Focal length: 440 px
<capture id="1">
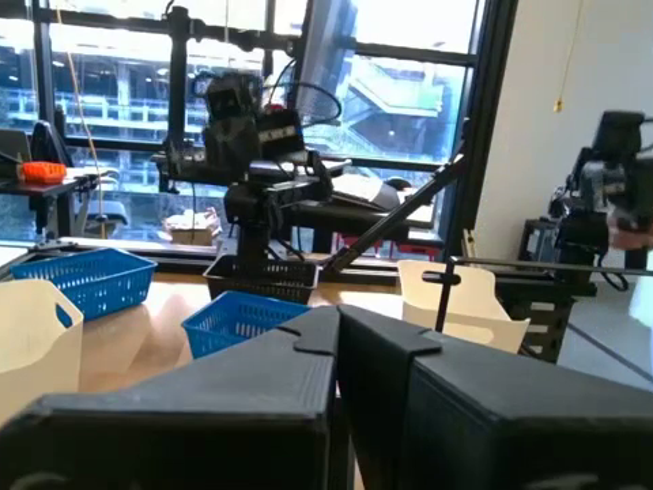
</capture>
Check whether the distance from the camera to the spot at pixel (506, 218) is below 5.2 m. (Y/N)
Y
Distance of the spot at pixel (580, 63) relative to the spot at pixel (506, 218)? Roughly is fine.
About 1.1 m
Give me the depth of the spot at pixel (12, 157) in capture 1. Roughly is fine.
About 2.1 m
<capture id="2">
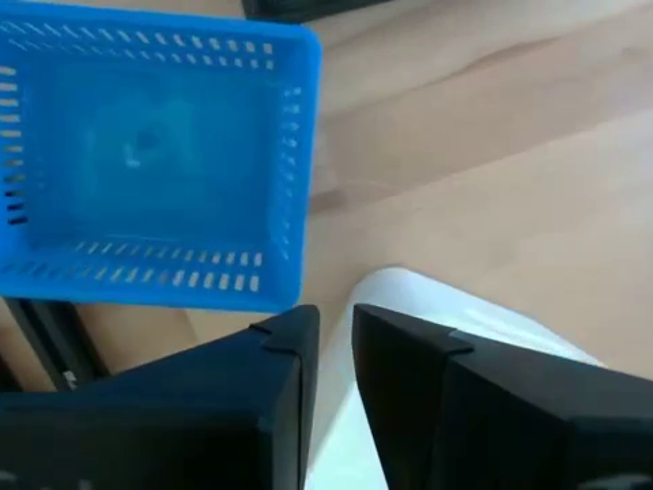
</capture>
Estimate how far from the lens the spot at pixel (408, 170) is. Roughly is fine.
About 0.2 m
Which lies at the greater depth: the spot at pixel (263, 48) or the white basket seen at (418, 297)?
The white basket seen at (418, 297)
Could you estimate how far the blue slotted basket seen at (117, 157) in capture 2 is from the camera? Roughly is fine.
About 0.2 m
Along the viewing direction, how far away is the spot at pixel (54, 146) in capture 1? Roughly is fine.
About 2.7 m
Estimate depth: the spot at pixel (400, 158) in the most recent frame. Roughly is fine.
About 0.2 m
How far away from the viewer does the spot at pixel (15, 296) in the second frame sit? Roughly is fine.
About 0.2 m
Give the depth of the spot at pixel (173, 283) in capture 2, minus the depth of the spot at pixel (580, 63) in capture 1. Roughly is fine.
-2.7 m
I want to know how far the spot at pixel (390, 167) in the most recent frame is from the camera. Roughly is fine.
About 0.2 m
